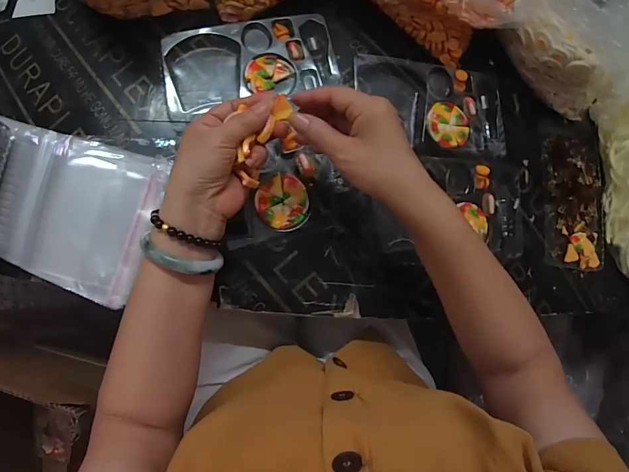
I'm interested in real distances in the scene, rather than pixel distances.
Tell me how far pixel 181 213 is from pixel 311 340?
0.942 feet

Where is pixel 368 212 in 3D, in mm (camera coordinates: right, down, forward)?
(58, -24, 437)

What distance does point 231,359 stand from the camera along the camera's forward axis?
48.2cm

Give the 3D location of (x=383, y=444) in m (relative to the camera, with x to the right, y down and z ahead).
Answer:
(0.050, 0.141, 0.251)

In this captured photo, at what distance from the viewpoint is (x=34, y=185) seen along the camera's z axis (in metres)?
0.382

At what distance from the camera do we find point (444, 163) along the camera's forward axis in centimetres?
46.0

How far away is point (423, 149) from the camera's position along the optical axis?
458mm

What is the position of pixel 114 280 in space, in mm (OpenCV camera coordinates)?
(-204, 48, 385)

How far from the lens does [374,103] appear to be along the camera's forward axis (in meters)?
0.299

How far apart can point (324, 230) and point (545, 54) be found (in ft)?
1.147

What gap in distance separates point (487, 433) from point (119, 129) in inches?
17.84

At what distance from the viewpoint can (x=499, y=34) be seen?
0.477 metres

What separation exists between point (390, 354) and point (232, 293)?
205 mm

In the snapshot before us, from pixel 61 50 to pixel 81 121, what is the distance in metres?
0.119

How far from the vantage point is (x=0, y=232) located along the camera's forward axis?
14.62 inches

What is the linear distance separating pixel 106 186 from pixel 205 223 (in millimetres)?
160

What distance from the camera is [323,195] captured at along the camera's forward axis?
1.418 feet

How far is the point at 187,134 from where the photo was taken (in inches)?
12.48
